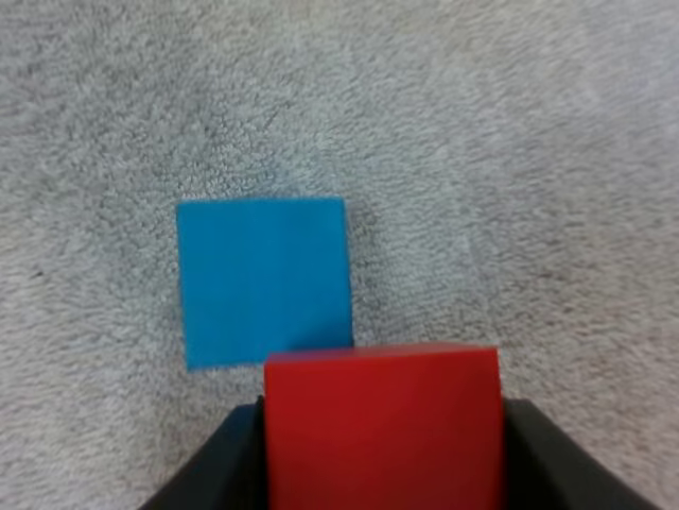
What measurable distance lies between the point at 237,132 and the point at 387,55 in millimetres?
50

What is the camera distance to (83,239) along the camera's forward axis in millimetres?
176

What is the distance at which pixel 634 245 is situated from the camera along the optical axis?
0.199 metres

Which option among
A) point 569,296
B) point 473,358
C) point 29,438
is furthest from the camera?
point 569,296

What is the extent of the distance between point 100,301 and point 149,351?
19mm

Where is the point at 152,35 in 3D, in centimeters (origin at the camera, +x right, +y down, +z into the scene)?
(-5.5, -6.4, 18.2)

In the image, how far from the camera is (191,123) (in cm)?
18.2

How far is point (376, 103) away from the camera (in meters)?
0.190

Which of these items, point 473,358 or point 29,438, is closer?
point 473,358

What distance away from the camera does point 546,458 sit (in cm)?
8.3

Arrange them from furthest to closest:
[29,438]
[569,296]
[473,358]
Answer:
[569,296]
[29,438]
[473,358]

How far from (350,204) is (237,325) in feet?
0.195

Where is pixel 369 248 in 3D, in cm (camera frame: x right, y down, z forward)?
(0.7, -0.5, 18.7)

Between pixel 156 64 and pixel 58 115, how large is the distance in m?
0.030

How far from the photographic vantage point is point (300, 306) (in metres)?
0.147

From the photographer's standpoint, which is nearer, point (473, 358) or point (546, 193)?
point (473, 358)

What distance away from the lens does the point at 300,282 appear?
148mm

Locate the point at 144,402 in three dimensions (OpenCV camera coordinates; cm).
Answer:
(-5.5, 3.7, 17.5)

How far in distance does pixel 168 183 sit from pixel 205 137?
1.7 cm

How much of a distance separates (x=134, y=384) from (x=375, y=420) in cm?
10.1

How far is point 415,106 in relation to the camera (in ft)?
0.630

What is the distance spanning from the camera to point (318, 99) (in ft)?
0.617

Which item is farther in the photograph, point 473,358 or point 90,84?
point 90,84
